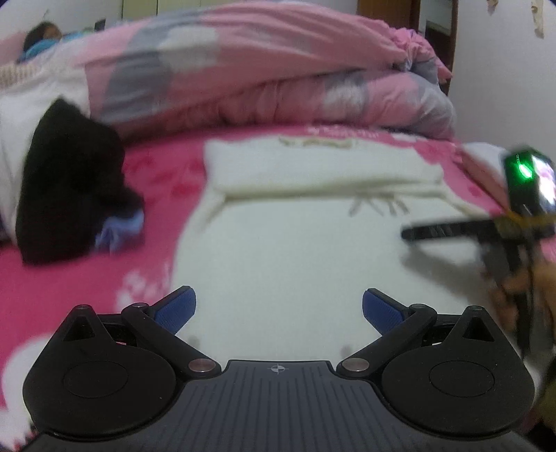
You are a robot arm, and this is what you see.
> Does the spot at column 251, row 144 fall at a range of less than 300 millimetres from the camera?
no
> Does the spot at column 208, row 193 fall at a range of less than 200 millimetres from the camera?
no
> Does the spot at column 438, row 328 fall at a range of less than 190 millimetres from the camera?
yes
